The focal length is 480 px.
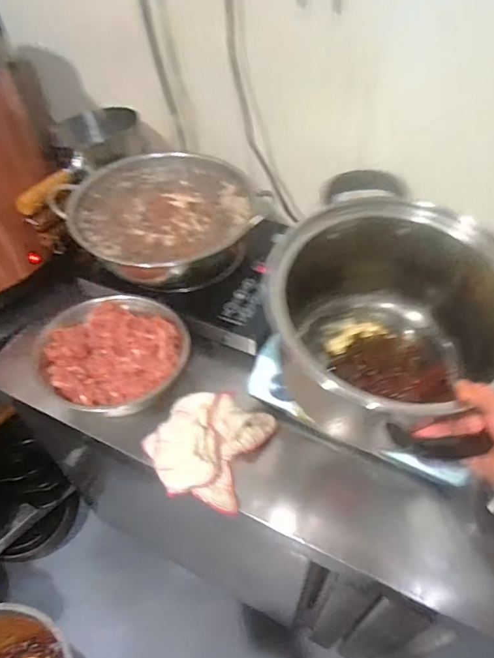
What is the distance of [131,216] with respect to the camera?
86.7 cm

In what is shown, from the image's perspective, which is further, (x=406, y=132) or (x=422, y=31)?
(x=406, y=132)

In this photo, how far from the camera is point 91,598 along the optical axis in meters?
1.234

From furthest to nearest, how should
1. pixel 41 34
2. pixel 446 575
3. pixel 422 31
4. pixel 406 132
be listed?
pixel 41 34, pixel 406 132, pixel 422 31, pixel 446 575

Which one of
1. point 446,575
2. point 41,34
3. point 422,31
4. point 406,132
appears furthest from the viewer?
point 41,34

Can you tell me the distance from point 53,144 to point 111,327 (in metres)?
0.392

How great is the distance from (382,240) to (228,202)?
33.5cm

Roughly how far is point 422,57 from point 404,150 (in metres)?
0.120

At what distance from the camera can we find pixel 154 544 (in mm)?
1264

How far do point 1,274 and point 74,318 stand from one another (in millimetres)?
184

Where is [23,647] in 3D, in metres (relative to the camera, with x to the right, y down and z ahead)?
(-0.250, 0.353, 0.462)

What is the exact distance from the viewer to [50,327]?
765 mm

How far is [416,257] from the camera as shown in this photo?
61.2cm

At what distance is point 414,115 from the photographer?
32.71 inches

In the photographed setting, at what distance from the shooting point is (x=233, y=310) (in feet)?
2.583

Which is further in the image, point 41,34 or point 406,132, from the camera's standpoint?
point 41,34

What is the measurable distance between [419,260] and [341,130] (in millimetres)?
364

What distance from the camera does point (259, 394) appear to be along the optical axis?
71.1 centimetres

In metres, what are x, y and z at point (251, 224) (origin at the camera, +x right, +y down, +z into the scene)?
(0.008, -0.145, 0.806)

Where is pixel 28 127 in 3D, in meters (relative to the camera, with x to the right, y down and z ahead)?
(-0.357, -0.306, 0.893)

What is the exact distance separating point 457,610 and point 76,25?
1.266 meters

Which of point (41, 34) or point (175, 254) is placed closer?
point (175, 254)

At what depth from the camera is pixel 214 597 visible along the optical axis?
118.4cm
